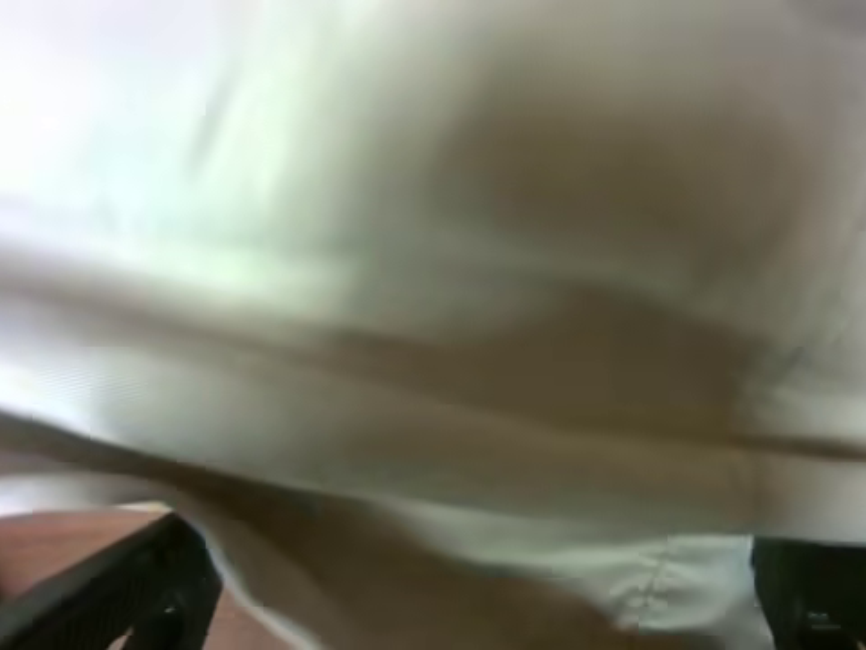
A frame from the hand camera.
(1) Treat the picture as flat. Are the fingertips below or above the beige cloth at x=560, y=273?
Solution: below
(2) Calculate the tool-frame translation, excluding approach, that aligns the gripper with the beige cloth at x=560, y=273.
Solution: right: 0.011 m and up: 0.042 m
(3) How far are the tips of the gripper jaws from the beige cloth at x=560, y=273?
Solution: 0.044 m
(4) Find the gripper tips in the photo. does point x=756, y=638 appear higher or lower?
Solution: lower
